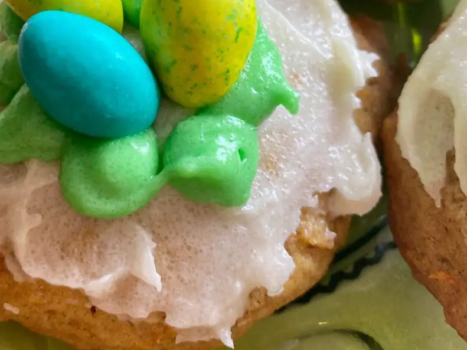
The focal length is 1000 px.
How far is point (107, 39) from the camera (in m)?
0.125
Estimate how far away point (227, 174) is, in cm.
13.0
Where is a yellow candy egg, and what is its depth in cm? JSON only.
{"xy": [198, 22], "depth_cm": 12.5}
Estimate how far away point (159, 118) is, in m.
0.136
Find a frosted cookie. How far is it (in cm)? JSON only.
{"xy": [154, 138], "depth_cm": 13.3}
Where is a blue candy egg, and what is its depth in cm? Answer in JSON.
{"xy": [87, 75], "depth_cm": 12.4}
